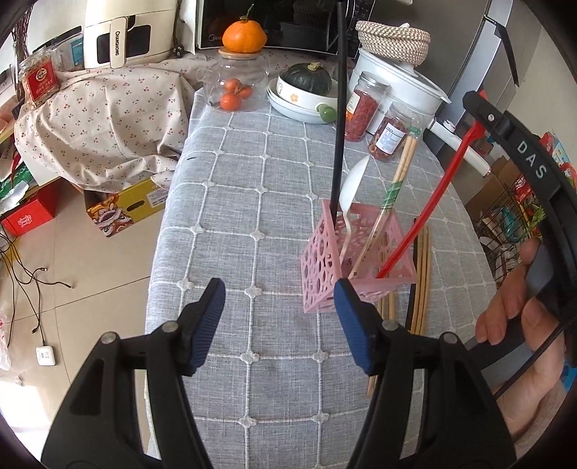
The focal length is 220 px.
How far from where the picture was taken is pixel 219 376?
0.168 meters

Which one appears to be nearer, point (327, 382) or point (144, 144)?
point (327, 382)

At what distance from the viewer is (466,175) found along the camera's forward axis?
1.041m

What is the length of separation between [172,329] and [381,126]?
0.441 meters

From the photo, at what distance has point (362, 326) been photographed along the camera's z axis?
0.077 m

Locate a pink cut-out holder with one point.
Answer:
(324, 260)

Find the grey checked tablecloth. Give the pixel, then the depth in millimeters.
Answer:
(252, 202), 285 millimeters

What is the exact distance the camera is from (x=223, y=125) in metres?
0.364

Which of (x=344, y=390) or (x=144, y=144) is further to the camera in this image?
(x=144, y=144)

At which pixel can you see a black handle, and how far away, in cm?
(337,144), 13.2 cm

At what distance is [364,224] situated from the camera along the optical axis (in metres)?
0.201

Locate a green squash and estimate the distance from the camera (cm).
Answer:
(308,79), 35.6 cm

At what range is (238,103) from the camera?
1.283 feet

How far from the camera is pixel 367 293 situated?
6.95 inches

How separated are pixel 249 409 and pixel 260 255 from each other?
167 millimetres

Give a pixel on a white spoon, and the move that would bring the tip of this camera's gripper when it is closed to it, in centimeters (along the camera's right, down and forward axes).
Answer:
(351, 184), offset (5.5, -6.6, 2.7)

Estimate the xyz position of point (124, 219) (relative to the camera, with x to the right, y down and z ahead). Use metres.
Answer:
(-0.437, -0.021, 0.522)

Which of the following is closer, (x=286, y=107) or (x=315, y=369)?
(x=315, y=369)

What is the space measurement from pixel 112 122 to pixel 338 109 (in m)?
0.486

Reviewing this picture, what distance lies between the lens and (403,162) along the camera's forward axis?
16.3cm

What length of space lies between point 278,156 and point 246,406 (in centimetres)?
33.9

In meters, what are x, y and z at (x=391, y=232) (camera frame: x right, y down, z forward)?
(0.103, 0.005, 0.185)
